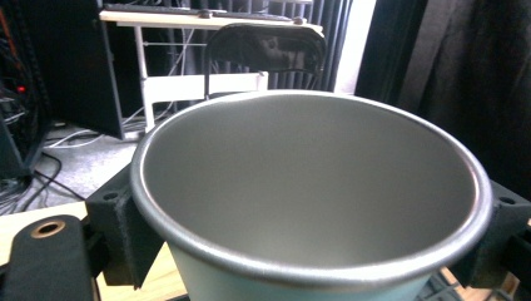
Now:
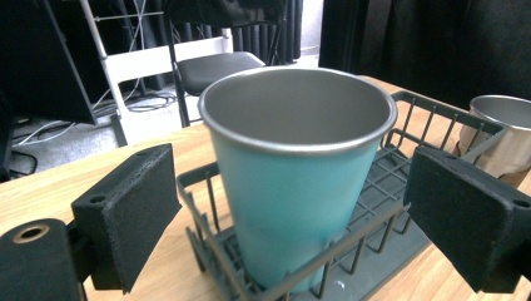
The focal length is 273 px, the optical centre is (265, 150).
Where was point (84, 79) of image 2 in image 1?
[122, 95]
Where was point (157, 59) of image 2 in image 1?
[192, 86]
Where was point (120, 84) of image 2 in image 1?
[154, 104]
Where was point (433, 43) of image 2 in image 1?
[474, 112]
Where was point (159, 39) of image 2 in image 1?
[199, 68]
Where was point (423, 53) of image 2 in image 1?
[462, 121]
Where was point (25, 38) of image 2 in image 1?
[79, 53]
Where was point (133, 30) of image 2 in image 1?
[176, 57]
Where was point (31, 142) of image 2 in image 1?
[61, 146]
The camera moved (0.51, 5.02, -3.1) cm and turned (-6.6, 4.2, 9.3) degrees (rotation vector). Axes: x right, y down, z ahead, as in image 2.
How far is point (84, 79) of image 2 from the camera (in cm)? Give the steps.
Match in image 1: (122, 95)
Lens distortion: small
Corrected for the turn = (122, 95) rotated by (6.6, -4.2, -9.3) degrees = (81, 86)
Shift in y = 86 - 79 = 7 px, too small to triangulate
Depth by eye ≈ 167.4 cm
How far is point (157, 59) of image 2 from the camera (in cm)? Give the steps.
Match in image 1: (192, 86)
Lens distortion: small
Corrected for the turn = (192, 86) rotated by (6.6, -4.2, -9.3) degrees = (155, 65)
Shift in y = 65 - 59 = 6 px, too small to triangulate
Depth by eye ≈ 160.9 cm
